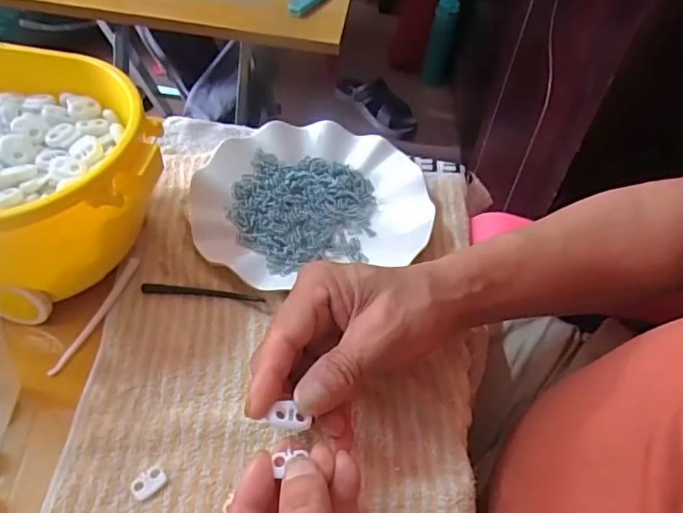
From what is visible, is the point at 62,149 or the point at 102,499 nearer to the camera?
the point at 102,499

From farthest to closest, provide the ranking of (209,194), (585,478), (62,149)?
(209,194) > (62,149) > (585,478)

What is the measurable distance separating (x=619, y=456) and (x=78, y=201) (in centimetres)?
30.7

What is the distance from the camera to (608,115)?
1.596 ft

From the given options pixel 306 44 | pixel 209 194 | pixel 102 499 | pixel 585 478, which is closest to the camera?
pixel 585 478

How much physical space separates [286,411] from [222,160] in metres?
0.24

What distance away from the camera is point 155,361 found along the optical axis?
0.35 metres

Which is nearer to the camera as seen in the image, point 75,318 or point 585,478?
point 585,478

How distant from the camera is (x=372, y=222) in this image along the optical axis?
447mm

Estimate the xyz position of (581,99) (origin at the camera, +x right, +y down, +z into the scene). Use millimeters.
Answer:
(224, -147, 522)

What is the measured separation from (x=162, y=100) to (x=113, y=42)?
19.4 cm

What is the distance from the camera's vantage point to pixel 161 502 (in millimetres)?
302

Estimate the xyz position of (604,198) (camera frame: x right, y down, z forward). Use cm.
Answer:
(18.9, -4.2, 40.2)

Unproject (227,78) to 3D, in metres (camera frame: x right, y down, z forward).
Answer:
(-0.222, -0.346, 1.087)

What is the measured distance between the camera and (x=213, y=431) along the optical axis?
0.33 meters

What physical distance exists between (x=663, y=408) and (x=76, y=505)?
301 mm

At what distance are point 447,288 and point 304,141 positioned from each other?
0.735ft

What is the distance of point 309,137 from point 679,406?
345 mm

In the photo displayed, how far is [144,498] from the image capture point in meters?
0.30

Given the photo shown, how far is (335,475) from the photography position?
26.5 cm

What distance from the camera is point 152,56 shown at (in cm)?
111.4

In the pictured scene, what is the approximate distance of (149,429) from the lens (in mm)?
324

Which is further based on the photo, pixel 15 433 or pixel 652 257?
pixel 652 257
